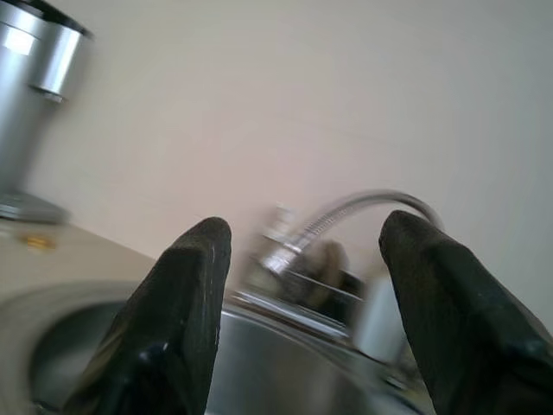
From the look of it, the spot at pixel (270, 286) is 58.5 cm from the camera.
Straight-line distance, the spot at pixel (270, 286) to the spot at pixel (20, 88): 55.4 cm.
The real-world distance between the spot at pixel (33, 43) and the spot at pixel (33, 86) is approximately 7.3 cm.
The straight-line distance between the spot at pixel (79, 224) and the spot at pixel (278, 204) is 46.1 cm.
